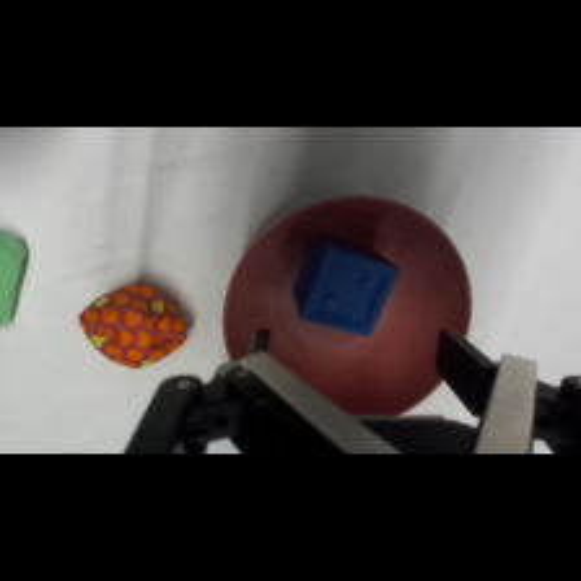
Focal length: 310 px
> distance camera the pink bowl @ (429, 278)
Give it in cm. Format: JSON
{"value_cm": 24.2}
> Which of the two, pixel (499, 335) or pixel (45, 213), is further from the camera? Format: JSON
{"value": "pixel (499, 335)"}
> What's the camera's distance to the blue cube @ (343, 289) in cm? Format: JSON
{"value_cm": 22.0}
> From this vantage point, how far off is pixel (232, 354) in cm? Format: JSON
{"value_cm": 22.0}
